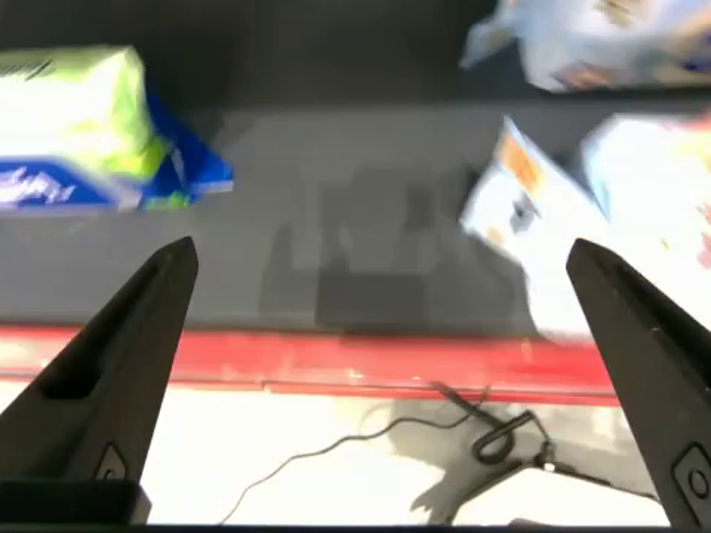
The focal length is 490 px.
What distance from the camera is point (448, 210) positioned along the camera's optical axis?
27.2 centimetres

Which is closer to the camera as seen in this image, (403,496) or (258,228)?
(258,228)

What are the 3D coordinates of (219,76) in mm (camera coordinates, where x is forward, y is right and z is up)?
(306, -86, 120)

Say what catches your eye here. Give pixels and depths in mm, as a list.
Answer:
- green-and-blue tissue pack (24,126): 203 mm

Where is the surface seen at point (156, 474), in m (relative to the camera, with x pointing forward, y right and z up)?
(1.107, -0.463, -0.484)

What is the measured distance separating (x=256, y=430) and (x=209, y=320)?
2.997 feet

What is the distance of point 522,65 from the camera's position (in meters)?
0.292

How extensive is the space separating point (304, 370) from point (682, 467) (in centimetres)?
21.9

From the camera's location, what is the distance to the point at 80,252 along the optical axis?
0.281 meters

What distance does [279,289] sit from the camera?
0.267 meters

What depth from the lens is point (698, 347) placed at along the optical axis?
86 mm

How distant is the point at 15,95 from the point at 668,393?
0.784 feet

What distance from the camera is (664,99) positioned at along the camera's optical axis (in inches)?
10.92

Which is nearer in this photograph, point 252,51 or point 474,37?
point 474,37

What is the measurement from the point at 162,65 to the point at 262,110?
78 mm

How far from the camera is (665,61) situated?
0.249m

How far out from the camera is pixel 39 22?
0.332 metres

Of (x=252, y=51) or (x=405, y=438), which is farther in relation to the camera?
(x=405, y=438)
